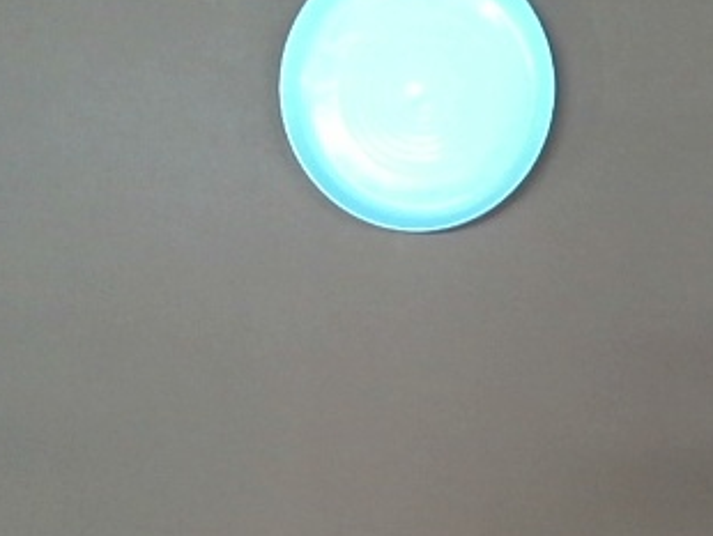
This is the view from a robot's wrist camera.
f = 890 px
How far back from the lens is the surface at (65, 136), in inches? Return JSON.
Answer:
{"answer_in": 27}
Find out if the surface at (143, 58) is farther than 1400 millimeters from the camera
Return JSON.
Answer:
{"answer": false}
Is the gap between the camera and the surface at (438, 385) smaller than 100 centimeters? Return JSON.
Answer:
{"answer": true}
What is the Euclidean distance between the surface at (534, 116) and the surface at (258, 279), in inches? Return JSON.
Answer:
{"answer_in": 9}
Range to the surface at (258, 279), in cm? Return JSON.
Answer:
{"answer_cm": 66}
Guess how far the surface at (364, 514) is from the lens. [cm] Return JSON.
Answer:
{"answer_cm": 66}
